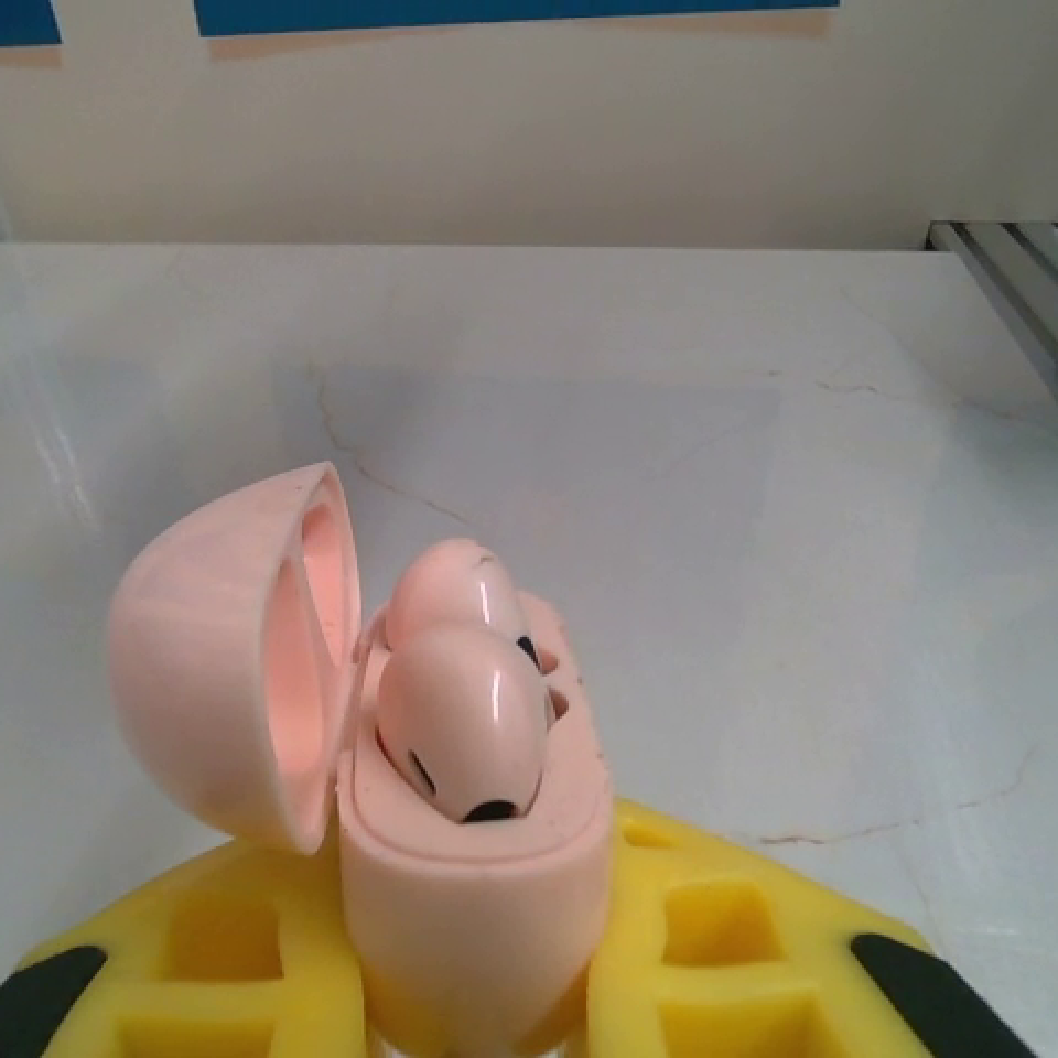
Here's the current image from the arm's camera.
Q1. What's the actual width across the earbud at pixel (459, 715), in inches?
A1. 0.5 in

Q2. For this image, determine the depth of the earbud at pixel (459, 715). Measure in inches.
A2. 2.4 in

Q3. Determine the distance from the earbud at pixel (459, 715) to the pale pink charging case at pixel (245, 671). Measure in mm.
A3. 15 mm

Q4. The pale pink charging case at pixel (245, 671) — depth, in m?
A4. 0.056 m

